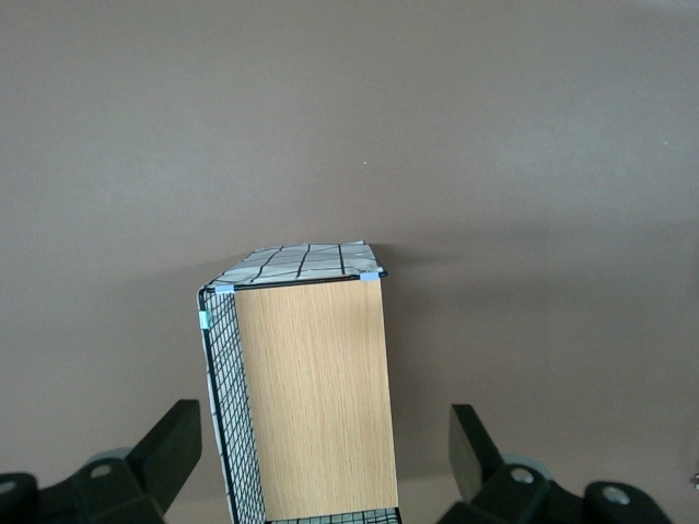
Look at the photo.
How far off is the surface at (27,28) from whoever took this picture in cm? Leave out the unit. 52.5
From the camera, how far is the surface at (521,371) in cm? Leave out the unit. 59.6
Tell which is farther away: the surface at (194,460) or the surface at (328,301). surface at (328,301)
